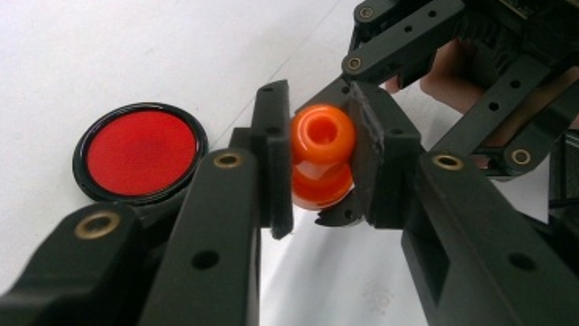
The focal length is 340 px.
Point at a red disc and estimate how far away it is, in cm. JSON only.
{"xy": [142, 153], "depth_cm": 18.3}
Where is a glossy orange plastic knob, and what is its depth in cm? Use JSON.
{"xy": [321, 126], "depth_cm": 9.7}
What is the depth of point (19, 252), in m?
0.156
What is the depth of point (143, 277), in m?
0.057
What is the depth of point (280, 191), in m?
0.078
